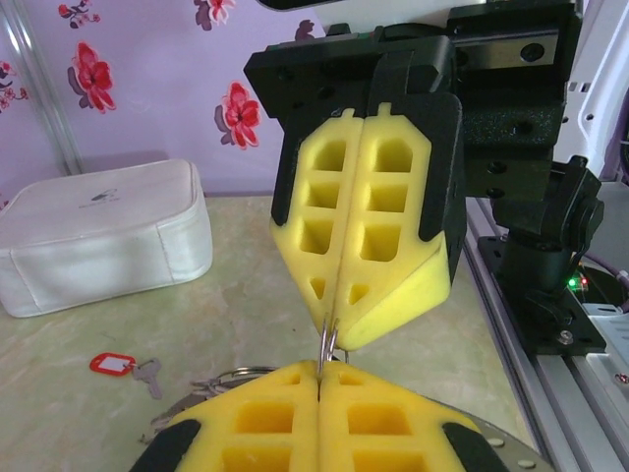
Please give distance of the surface at x=356, y=339 from the red plastic tag at pixel x=114, y=365. I need it in cm.
Answer: 35.8
Can you tell me whether the red plastic tag at pixel x=114, y=365 or the surface at x=356, y=339 is closer to the camera?
Answer: surface at x=356, y=339
How much distance lies between the surface at x=148, y=286 and the surface at x=7, y=251, point to point? I need it in cm.
Answer: 15.0
From where the camera sits, does the surface at x=559, y=147 lie nearer than the surface at x=148, y=286?
Answer: Yes.
